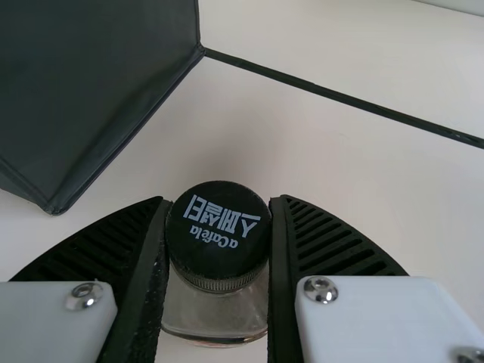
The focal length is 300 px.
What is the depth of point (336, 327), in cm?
5.9
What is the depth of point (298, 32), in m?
0.453
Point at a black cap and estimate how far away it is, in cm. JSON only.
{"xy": [217, 236], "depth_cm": 10.5}
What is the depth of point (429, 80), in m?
0.398
